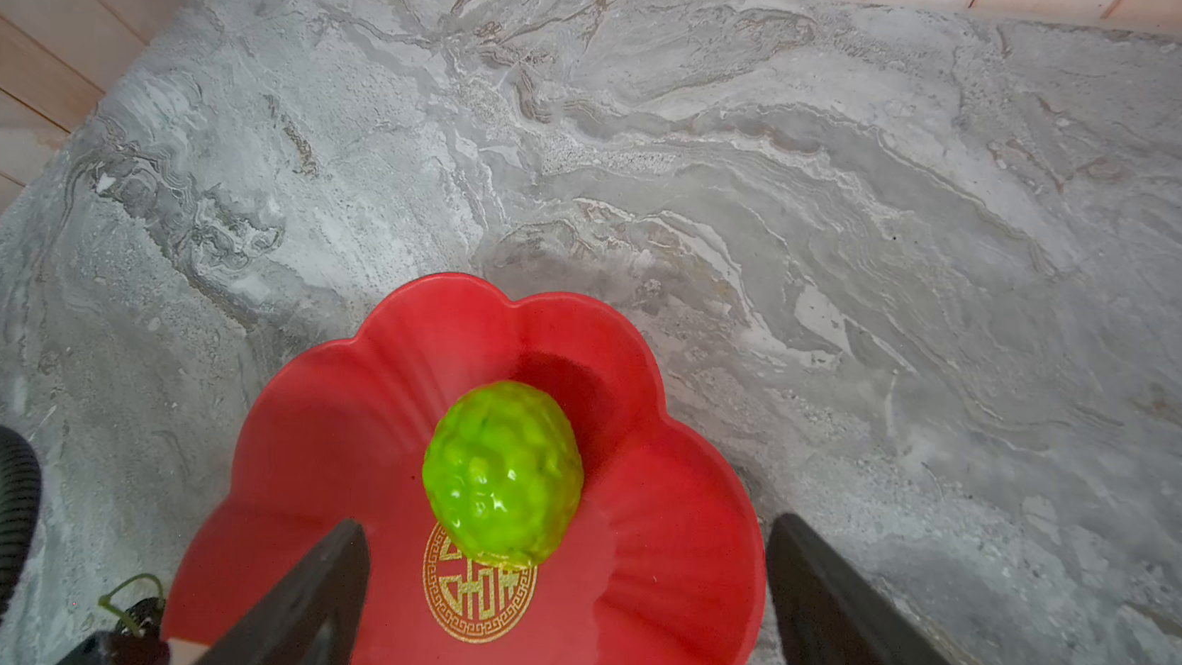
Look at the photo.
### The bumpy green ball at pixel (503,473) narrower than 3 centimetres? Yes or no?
No.

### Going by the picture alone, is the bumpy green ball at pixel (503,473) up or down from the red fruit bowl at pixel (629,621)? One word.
Up.

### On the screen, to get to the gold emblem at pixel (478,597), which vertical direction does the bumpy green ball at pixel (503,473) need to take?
Down.

